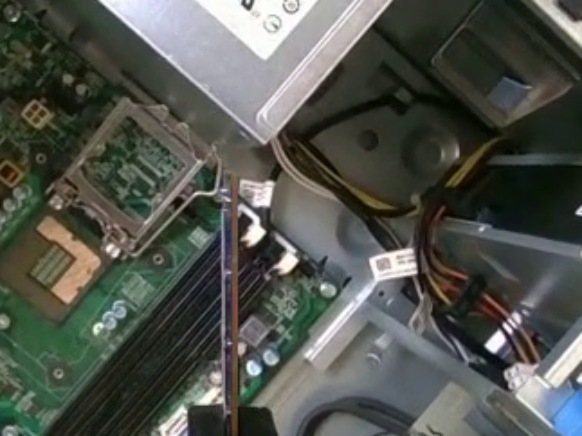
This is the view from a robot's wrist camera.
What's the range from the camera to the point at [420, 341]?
Its depth is about 0.333 m.
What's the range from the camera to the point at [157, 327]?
Its depth is about 0.342 m.
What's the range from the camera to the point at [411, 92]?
Its depth is about 0.368 m.
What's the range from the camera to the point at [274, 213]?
Its depth is about 0.361 m.
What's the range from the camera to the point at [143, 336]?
Its depth is about 0.340 m.
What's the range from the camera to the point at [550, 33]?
Its depth is about 0.218 m.
